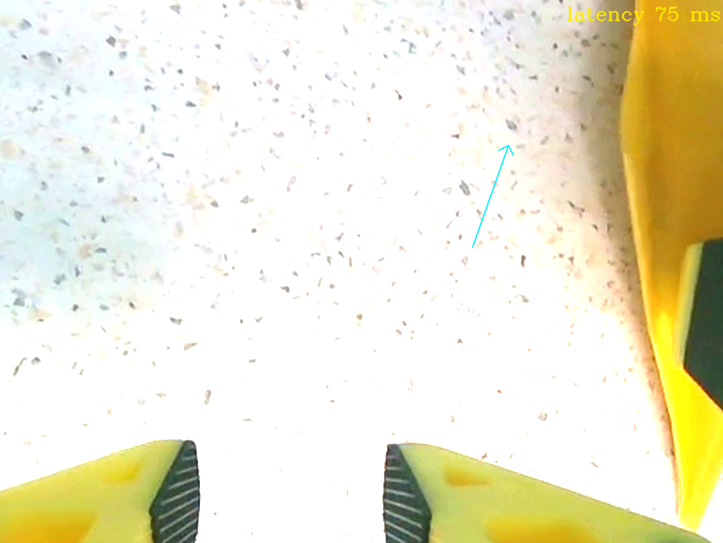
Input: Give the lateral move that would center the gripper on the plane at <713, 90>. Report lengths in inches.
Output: right 5.4 in
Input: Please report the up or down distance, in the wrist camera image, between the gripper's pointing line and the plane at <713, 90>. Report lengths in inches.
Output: up 0.8 in
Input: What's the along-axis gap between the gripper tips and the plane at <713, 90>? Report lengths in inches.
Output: roughly 5.7 in
